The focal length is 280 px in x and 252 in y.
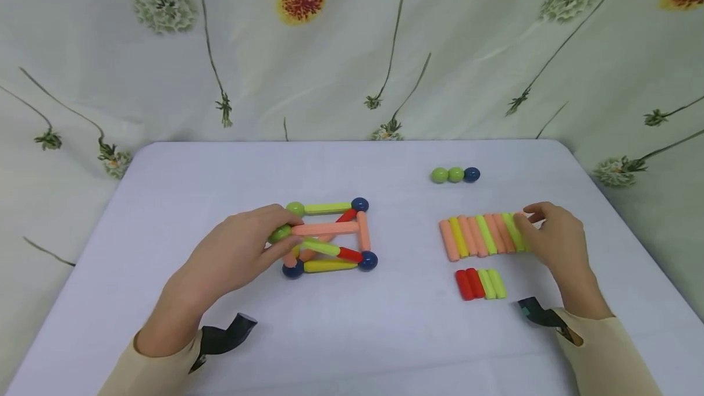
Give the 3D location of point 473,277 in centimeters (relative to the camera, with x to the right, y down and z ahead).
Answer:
(20.2, 14.7, 46.2)

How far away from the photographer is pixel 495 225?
0.521m

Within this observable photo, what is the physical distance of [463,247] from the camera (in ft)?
1.630

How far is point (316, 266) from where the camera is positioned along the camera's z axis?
0.459 meters

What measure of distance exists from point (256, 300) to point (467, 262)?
13.91 inches

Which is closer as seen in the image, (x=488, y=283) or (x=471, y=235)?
(x=488, y=283)

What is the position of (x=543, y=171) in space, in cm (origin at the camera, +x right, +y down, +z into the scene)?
(43.9, -6.8, 62.6)

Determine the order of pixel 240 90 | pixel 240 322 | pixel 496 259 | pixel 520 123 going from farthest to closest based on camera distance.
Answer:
pixel 520 123
pixel 240 90
pixel 496 259
pixel 240 322

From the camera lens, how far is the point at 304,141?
0.657m

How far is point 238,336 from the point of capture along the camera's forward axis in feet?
1.085

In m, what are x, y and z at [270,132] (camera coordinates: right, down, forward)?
(-0.179, -0.161, 0.626)

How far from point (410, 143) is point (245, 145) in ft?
1.263

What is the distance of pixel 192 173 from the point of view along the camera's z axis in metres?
0.583

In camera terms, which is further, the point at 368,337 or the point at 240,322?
the point at 368,337

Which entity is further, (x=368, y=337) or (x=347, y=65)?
(x=347, y=65)

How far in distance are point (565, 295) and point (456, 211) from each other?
228 mm

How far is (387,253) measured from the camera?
503 millimetres

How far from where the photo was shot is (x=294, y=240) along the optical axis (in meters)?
0.347

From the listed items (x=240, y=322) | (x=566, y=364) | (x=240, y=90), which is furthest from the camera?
(x=240, y=90)

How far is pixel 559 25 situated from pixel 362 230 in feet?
1.660

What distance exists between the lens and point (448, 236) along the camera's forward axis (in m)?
0.508

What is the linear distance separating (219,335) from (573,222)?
502mm

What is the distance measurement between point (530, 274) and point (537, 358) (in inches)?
5.16
